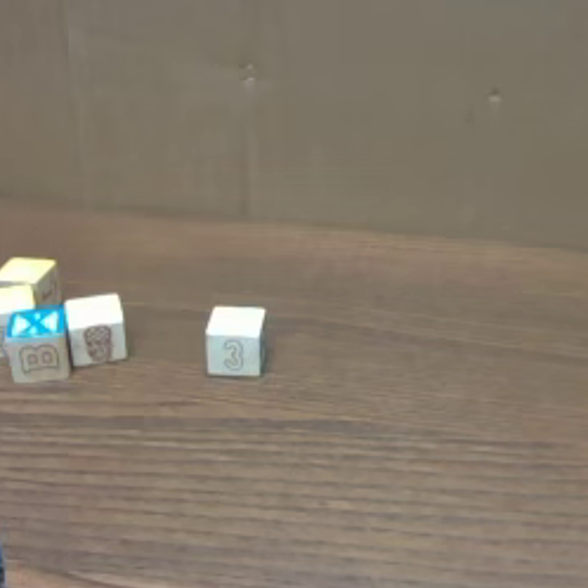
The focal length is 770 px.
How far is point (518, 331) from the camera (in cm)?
50.3
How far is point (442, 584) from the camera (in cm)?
31.5
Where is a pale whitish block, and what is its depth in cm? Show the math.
Location: (95, 312)
Edge pixels: (92, 295), (99, 361)
Apparent size = √((99 − 92)² + (361 − 295)²) = 66 px
Actual size ≈ 3.9 cm
Distance from the camera = focal length × actual size / apparent size = 770 × 3.9 / 66 = 45.5 cm
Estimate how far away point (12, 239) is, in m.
0.598
